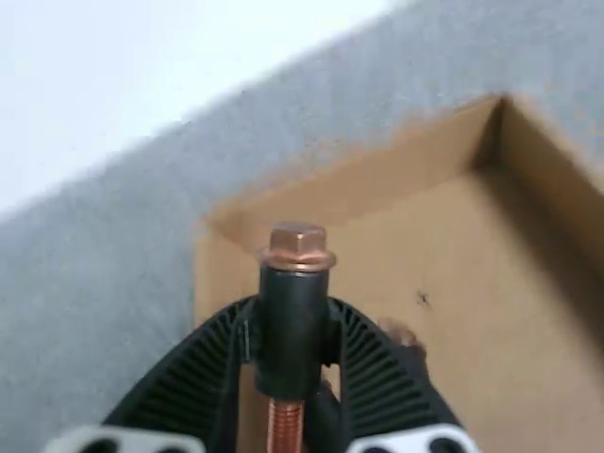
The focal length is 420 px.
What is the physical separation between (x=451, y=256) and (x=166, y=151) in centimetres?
22.2

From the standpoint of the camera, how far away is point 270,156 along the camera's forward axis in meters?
0.271

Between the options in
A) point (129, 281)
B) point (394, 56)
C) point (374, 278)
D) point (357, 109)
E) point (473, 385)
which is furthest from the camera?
point (394, 56)

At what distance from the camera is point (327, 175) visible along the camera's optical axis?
0.194 metres

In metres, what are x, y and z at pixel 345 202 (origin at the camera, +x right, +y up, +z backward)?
(0.016, 0.012, -0.209)

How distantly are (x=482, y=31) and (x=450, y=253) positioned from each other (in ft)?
0.564

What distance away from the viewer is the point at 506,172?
7.91 inches

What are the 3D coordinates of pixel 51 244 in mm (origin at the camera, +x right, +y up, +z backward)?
(-178, -12, -291)

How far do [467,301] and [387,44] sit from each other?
20.5cm

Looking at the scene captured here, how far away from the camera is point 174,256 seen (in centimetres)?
24.6

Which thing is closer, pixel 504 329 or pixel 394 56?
pixel 504 329

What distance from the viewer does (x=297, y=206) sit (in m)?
0.204

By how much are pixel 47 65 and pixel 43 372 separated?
195mm

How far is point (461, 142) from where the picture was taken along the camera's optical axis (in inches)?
7.81

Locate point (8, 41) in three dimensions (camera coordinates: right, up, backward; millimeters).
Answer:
(-191, 116, -264)

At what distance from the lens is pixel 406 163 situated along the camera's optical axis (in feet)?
0.656

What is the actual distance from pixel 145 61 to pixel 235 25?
69 mm

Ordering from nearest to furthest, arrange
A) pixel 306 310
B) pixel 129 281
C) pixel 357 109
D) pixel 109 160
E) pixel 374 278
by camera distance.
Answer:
pixel 306 310, pixel 374 278, pixel 129 281, pixel 357 109, pixel 109 160

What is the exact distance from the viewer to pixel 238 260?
0.679 feet

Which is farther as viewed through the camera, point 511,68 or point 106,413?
point 511,68

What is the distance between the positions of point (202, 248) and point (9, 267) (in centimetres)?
19.2

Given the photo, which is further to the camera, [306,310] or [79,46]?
[79,46]

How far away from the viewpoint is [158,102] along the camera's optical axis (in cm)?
32.4
